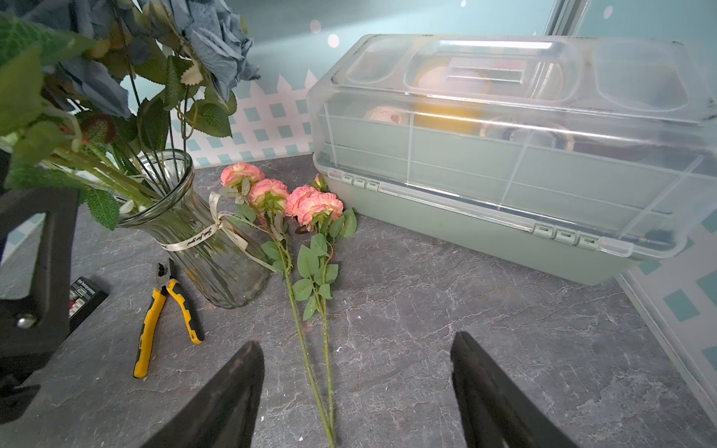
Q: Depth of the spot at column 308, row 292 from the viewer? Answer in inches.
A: around 14.6 inches
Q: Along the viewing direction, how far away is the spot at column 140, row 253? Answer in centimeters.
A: around 49.2 centimeters
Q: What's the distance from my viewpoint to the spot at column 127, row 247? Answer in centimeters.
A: around 50.8 centimeters
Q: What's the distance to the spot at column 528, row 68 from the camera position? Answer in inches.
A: around 11.1 inches
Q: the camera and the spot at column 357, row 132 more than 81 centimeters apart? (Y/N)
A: N
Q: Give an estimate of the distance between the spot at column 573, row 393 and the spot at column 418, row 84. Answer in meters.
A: around 0.365 meters
